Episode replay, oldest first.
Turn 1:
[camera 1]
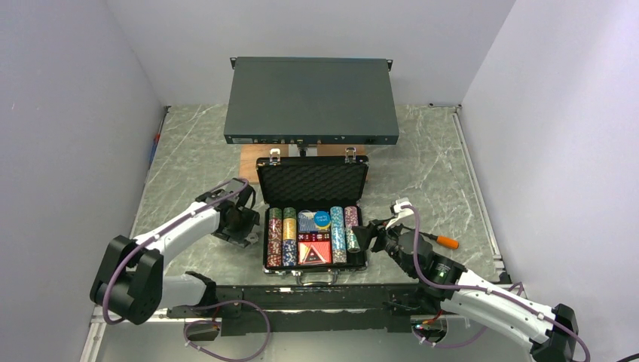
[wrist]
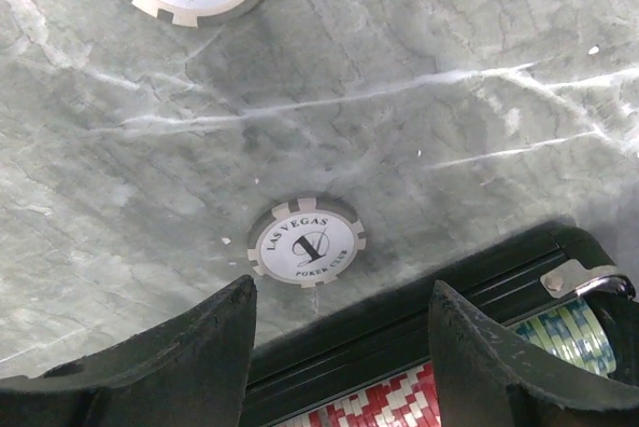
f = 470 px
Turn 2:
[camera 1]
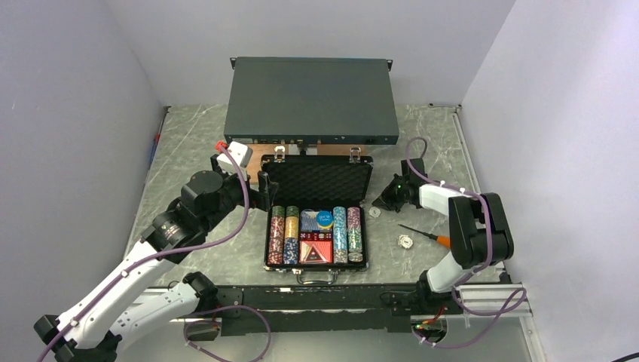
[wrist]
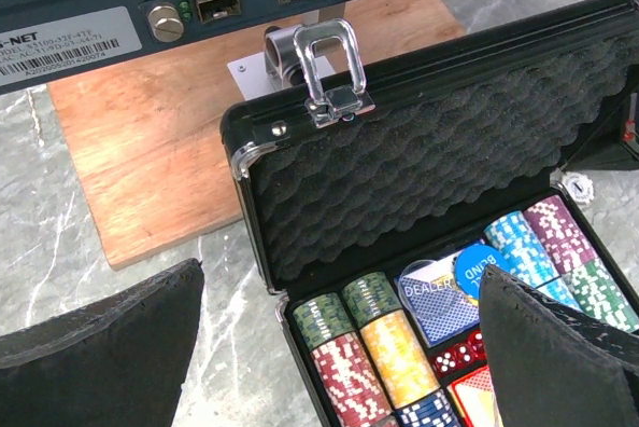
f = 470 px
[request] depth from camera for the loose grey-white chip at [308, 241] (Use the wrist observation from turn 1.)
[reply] Roughly 0.160 m.
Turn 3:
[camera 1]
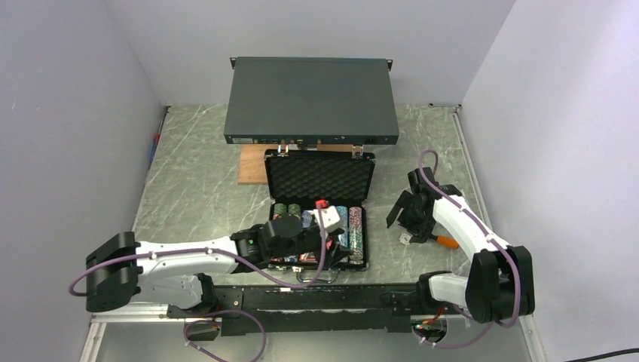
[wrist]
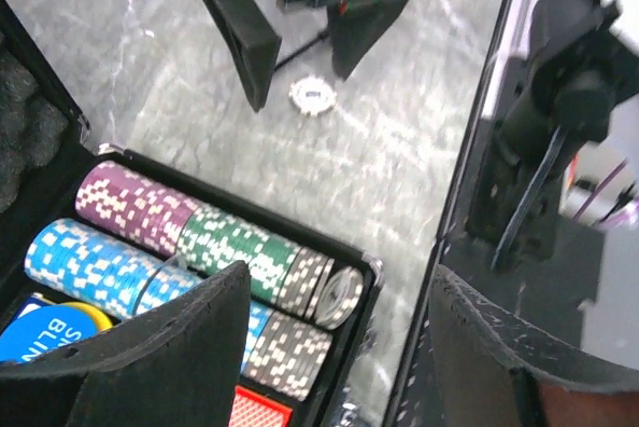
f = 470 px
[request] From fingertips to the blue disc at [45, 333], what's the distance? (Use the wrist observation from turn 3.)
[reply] Looks like 0.191 m.
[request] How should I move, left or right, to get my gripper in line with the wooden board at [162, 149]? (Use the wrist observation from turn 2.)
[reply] That's left.
